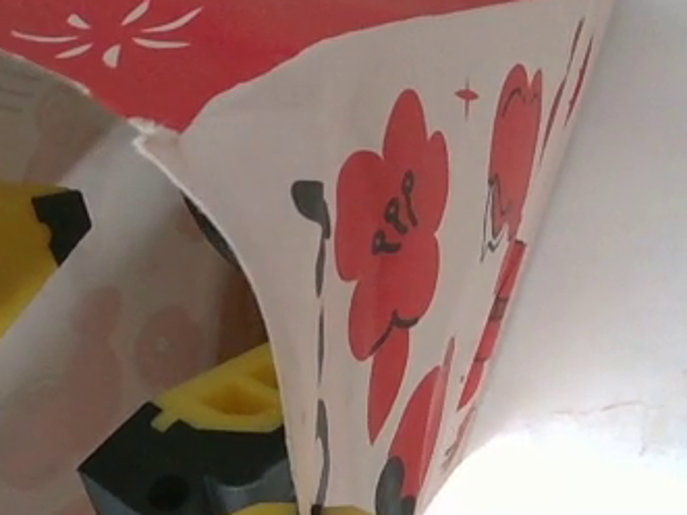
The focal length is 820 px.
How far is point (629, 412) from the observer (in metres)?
0.324

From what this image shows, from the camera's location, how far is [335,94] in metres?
0.093

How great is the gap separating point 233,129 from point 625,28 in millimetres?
257

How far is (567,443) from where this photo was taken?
0.339m

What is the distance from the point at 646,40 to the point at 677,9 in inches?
0.55

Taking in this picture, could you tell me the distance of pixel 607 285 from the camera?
12.55 inches

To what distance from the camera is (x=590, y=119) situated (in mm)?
309

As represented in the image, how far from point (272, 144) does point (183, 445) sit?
6.4 centimetres

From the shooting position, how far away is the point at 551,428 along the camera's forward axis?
34.2 centimetres

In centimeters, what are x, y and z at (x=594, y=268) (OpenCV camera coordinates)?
(9.7, 0.4, 32.0)

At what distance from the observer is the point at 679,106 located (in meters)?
0.294

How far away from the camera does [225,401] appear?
5.47 inches

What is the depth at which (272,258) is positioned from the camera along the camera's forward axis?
8.1cm

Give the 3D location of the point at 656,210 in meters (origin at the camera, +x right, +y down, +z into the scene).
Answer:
(0.114, -0.017, 0.304)

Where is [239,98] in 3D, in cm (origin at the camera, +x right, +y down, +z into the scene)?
(-1.0, -1.5, 7.8)

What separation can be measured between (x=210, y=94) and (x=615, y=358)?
0.279 metres
